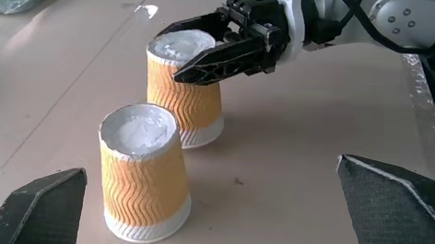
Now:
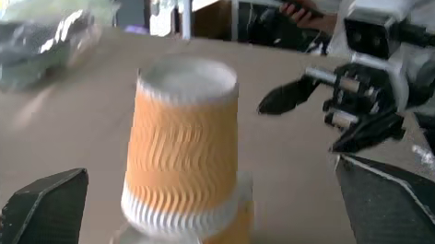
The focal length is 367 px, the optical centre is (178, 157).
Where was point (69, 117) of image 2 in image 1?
[64, 36]
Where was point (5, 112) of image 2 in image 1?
[4, 35]
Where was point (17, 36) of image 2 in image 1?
out of view
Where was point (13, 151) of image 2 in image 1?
[14, 69]
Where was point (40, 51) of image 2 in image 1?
out of view
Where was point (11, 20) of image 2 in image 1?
out of view
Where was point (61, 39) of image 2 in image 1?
out of view
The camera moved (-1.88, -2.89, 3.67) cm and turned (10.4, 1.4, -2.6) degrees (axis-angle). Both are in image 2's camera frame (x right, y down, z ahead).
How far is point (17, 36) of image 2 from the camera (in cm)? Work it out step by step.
Same point in image 1: out of view, so can't triangulate
Estimated depth ≈ 59.3 cm
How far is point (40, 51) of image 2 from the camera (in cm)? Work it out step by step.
Same point in image 1: out of view, so can't triangulate
Estimated depth ≈ 55.2 cm
